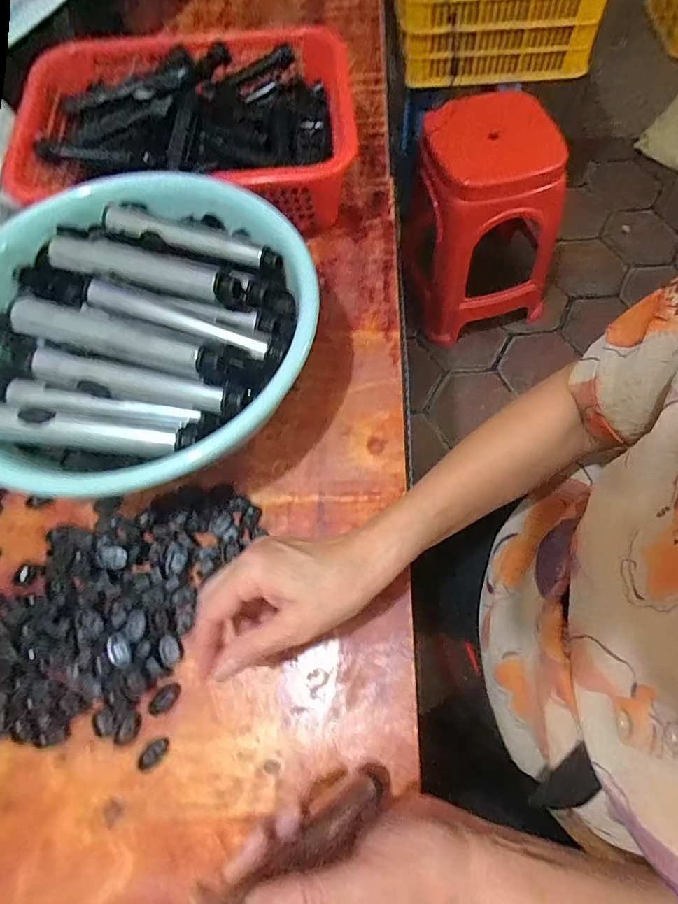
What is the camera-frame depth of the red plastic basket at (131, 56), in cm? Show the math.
Opposite edges: (16, 111), (359, 145)
True size parallel to the image plane ~ 38.8 cm
Apparent size = sqrt((359 - 16)**2 + (145 - 111)**2) = 345 px
Focal length ~ 460 px
Distance from the camera = focal length * true size / apparent size = 460 * 38.8 / 345 = 51.7 cm
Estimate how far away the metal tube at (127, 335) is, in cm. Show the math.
Opposite edges: (10, 310), (216, 366)
True size parallel to the image plane ~ 15.8 cm
Apparent size = sqrt((216 - 10)**2 + (366 - 310)**2) = 213 px
Distance from the camera = focal length * true size / apparent size = 460 * 15.8 / 213 = 34.1 cm
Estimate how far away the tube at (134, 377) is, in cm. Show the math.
Opposite edges: (29, 360), (239, 408)
True size parallel to the image plane ~ 15.8 cm
Apparent size = sqrt((239 - 29)**2 + (408 - 360)**2) = 215 px
Distance from the camera = focal length * true size / apparent size = 460 * 15.8 / 215 = 33.8 cm
